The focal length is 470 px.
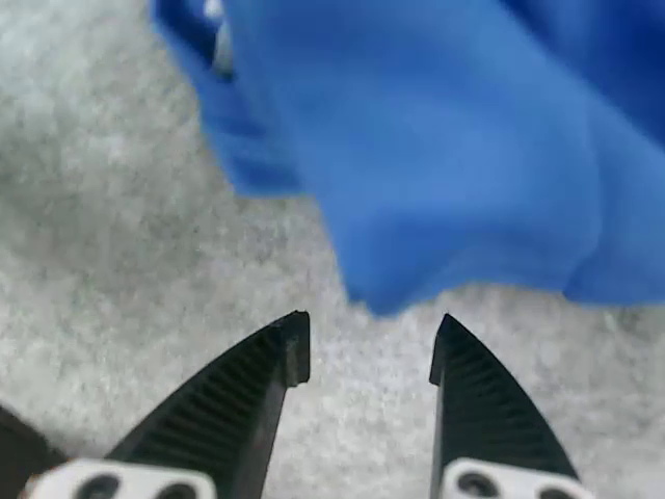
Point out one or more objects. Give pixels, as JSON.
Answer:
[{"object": "blue shirt", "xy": [436, 156]}]

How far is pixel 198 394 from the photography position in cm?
9.5

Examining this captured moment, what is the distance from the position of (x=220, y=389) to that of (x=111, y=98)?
0.287ft

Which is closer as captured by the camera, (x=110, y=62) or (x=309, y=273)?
(x=110, y=62)

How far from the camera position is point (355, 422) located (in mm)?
199

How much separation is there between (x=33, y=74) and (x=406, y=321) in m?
0.136

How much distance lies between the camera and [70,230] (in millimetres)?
155

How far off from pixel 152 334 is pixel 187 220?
0.178 feet

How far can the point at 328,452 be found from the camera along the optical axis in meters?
0.211

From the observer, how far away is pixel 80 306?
0.566ft

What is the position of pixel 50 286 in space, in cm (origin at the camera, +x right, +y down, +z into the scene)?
(-10.5, 1.3, 16.8)

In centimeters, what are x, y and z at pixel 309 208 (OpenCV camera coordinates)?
(-1.1, -1.3, 14.5)

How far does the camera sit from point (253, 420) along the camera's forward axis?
9.1cm

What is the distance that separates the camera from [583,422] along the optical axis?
19.1cm

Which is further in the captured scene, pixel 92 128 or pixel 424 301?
pixel 424 301

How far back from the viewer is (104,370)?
190 mm

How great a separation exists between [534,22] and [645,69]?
0.032 meters

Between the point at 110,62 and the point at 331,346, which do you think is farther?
the point at 331,346
